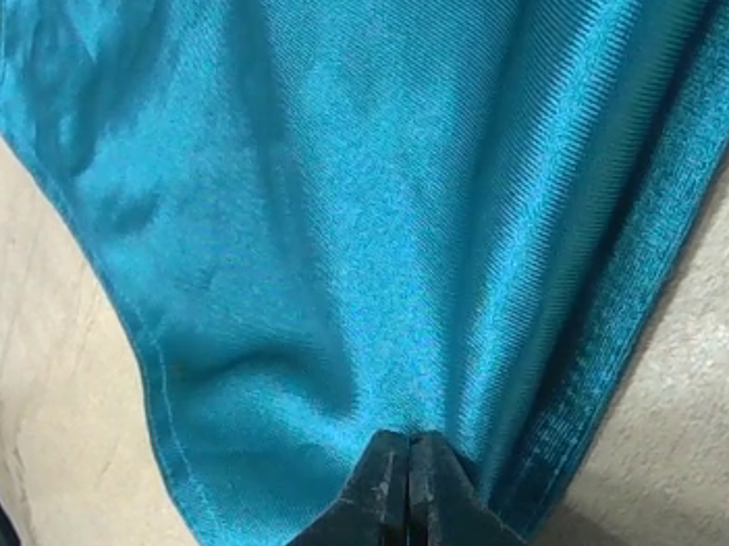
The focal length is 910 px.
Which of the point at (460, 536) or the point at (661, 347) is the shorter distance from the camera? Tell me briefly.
The point at (460, 536) sits closer.

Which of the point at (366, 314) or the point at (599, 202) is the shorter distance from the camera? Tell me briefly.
The point at (599, 202) sits closer.

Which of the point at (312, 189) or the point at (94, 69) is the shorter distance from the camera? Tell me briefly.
The point at (312, 189) sits closer.

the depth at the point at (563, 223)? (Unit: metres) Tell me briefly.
That's 0.119m.

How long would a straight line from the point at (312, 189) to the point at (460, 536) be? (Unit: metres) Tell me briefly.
Best guess: 0.089m.

